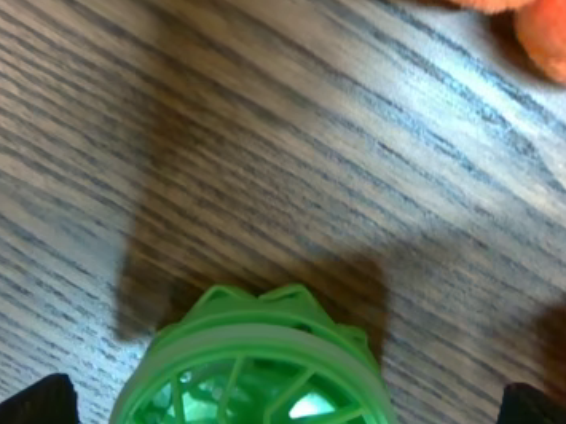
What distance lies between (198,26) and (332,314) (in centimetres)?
6.2

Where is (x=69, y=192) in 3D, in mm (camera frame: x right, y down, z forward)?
(-41, -4, 101)

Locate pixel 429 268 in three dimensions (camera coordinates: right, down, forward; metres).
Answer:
(0.030, 0.011, 0.104)

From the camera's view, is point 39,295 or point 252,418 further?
point 39,295

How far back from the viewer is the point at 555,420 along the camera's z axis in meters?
0.08

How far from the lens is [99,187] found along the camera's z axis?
101mm

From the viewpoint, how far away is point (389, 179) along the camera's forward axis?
9.9 cm

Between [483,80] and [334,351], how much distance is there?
0.181ft

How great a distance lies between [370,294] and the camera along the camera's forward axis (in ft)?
0.35

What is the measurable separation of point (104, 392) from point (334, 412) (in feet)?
0.18

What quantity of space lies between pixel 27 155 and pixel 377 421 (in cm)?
8.0

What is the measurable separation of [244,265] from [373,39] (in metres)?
0.05

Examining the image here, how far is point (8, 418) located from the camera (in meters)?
0.07

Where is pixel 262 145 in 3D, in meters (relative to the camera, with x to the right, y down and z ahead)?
(-0.004, -0.012, 0.097)

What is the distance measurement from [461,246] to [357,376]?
0.04m

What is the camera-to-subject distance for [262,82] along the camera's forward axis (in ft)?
0.31

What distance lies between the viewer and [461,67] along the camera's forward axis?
0.303ft

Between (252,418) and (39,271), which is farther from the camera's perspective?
(39,271)

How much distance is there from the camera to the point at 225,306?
0.10 m

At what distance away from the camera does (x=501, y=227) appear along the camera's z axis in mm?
101
